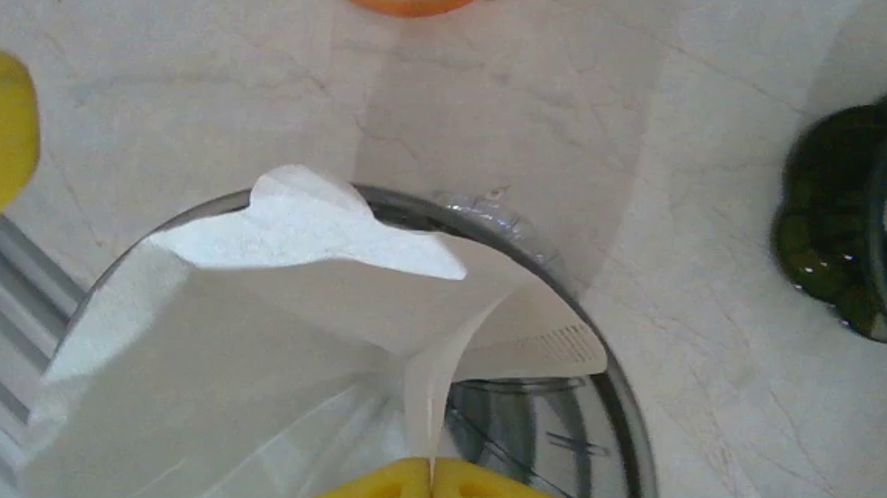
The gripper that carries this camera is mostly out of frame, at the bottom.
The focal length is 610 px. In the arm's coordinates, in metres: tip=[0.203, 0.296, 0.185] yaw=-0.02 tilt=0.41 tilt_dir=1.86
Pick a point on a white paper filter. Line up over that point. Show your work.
White paper filter: pixel (219, 422)
Where the gripper would land: (477, 317)
Offset right in the picture ≈ -0.044 m
Offset up in the picture ≈ 0.002 m
Picture right, in the arm's axes = (cos(yaw), sin(yaw)) = (cos(-0.02), sin(-0.02)) = (1.000, -0.020)
Picture up, in the arm's axes = (-sin(yaw), cos(yaw)) = (0.020, 1.000)
Move = offset right * picture right + offset up * picture up = -0.044 * (1.000, -0.020) + 0.002 * (0.020, 1.000) = (-0.044, 0.003) m
Goal = tip + move = (0.203, 0.296) + (-0.044, 0.003) = (0.159, 0.299) m
Distance to move = sqrt((-0.044)^2 + 0.003^2) = 0.044 m
Already lined up (within 0.02 m)? 0.044 >= 0.02, so no
